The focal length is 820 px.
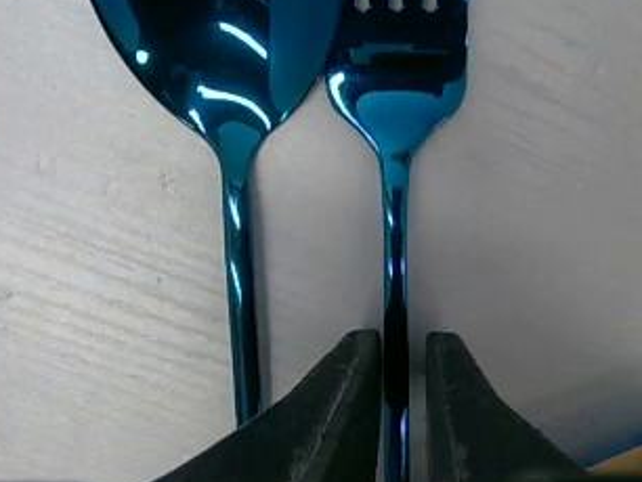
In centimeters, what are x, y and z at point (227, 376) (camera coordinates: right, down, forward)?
(-1.7, 2.5, 15.5)

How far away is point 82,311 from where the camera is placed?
0.506 feet

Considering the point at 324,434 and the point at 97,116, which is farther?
the point at 97,116

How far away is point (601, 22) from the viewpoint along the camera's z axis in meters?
0.134

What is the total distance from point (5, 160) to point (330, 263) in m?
0.059

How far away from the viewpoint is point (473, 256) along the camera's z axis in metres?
0.145

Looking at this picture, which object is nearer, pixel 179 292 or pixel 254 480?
pixel 254 480

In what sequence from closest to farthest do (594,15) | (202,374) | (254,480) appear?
1. (254,480)
2. (594,15)
3. (202,374)

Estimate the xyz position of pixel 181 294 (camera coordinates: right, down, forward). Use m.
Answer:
(-0.025, 0.010, 0.152)

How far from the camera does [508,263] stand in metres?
0.145

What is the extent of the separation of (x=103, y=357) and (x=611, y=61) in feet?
0.344

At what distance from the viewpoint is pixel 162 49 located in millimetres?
130

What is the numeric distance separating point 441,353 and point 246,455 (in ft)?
0.149

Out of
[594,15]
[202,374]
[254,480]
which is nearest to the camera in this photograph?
[254,480]

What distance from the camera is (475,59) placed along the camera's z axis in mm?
138

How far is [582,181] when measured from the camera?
140 millimetres

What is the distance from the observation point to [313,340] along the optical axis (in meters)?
0.151

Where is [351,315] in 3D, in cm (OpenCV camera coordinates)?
(0.6, 1.4, 15.0)

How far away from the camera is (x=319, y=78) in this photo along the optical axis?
0.462 ft

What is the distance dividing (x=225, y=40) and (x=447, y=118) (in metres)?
0.038

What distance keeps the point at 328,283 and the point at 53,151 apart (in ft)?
0.172

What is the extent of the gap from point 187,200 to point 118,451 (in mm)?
51

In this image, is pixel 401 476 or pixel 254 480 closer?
pixel 254 480
